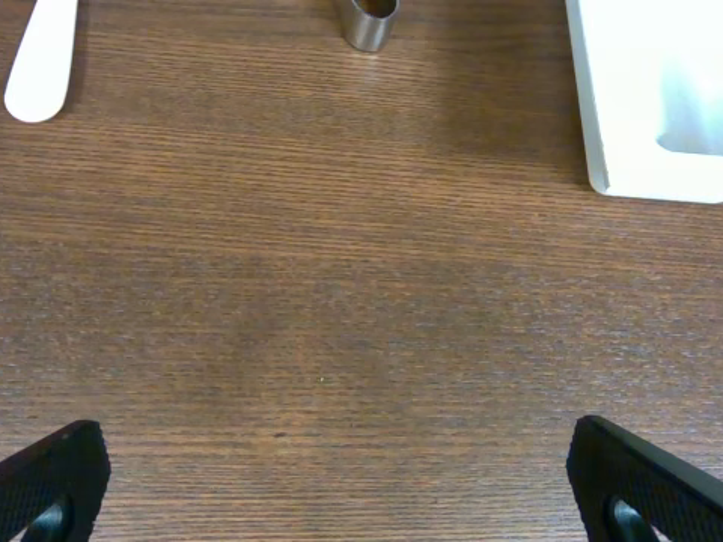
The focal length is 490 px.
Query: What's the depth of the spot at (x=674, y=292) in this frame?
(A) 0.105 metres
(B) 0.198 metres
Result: (B)
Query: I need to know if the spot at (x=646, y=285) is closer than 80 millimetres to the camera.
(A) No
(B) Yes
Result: (A)
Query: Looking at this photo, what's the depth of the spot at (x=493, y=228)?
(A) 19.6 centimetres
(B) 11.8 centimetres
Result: (A)
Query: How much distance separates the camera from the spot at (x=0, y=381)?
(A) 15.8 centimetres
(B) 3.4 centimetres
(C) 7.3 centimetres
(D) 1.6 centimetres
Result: (A)
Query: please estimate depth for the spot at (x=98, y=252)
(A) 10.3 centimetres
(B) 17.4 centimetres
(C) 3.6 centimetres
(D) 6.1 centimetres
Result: (B)
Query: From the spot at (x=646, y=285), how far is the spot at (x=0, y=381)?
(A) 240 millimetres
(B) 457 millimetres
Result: (A)
